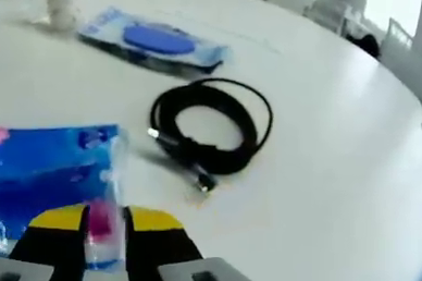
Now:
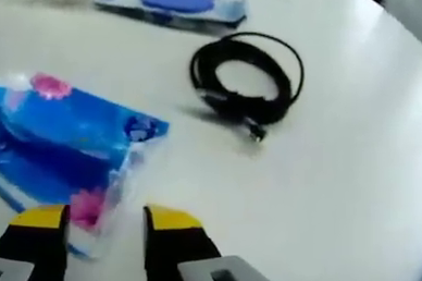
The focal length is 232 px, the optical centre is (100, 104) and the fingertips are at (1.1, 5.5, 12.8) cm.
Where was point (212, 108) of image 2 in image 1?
[166, 152]
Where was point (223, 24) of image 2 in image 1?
[197, 68]
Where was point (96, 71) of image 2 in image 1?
[60, 102]
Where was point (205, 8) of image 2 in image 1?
[184, 51]
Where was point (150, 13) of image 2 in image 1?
[127, 51]
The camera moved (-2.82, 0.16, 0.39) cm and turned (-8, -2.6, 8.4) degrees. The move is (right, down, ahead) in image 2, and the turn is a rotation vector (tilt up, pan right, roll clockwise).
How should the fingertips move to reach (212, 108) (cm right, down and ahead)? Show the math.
In image 1: (166, 152)
Lens distortion: too large to triangulate
Depth ~ 17.0 cm
Right of the camera ~ 8.9 cm
Down from the camera ~ 0.3 cm
From the fingertips = (right, down, depth) - fingertips = (8.9, 0.3, 17.0) - (1.1, 5.5, 12.8) = (7.8, -5.2, 4.2) cm
Between the fingers? no
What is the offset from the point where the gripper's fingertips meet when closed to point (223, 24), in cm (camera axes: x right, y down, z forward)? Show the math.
In image 1: (197, 68)
Lens distortion: too large to triangulate
Depth ~ 22.3 cm
Right of the camera ~ 13.8 cm
Down from the camera ~ -9.0 cm
From the fingertips = (right, down, depth) - fingertips = (13.8, -9.0, 22.3) - (1.1, 5.5, 12.8) = (12.7, -14.5, 9.5) cm
Between the fingers? no
